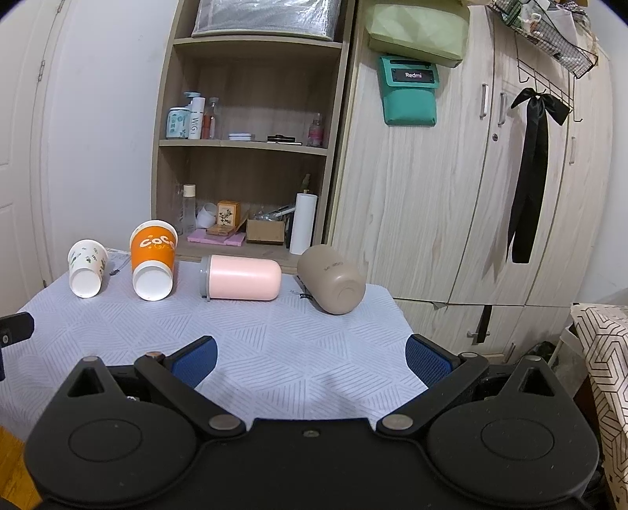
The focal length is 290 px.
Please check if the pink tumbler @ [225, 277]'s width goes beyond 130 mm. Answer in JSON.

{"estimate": false}

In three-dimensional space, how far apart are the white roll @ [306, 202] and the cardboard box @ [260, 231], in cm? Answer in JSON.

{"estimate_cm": 17.6}

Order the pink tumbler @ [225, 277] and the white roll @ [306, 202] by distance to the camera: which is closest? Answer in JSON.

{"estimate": "pink tumbler"}

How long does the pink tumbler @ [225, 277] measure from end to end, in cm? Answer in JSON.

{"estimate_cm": 11.5}

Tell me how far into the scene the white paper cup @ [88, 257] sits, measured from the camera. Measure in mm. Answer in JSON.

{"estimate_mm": 350}

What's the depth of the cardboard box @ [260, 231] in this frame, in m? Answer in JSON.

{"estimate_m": 0.892}

